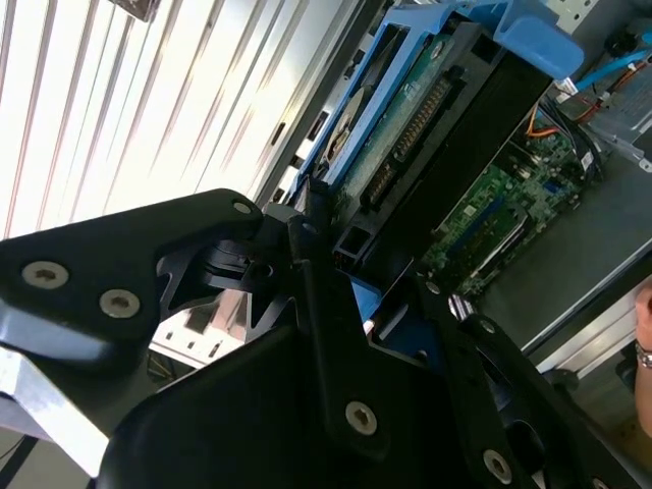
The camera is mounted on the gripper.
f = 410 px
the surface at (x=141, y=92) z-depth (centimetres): 48.4
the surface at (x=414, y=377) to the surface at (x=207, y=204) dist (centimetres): 6.8
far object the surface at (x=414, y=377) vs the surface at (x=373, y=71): surface at (x=373, y=71)
